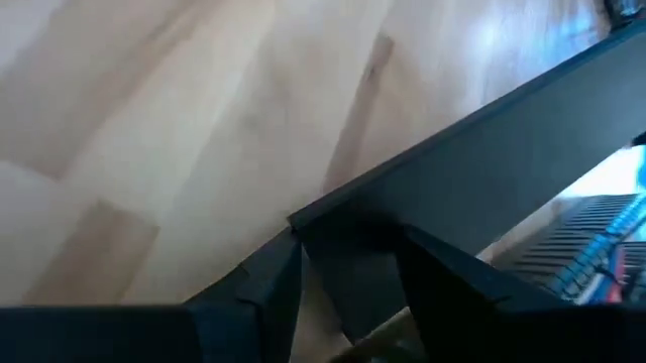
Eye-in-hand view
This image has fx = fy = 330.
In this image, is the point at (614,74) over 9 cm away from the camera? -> Yes.
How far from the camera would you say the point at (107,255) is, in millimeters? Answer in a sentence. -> The point at (107,255) has a depth from the camera of 80 mm.
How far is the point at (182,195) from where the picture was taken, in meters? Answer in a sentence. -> The point at (182,195) appears at a camera distance of 0.092 m.
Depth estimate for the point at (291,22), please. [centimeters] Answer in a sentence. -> From the viewpoint of this photo, the point at (291,22) is 12.3 cm away.
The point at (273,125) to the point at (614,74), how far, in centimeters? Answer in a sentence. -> The direct distance between the point at (273,125) and the point at (614,74) works out to 14.6 cm.
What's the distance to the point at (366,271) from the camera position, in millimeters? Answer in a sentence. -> Measured from the camera, the point at (366,271) is 112 mm away.
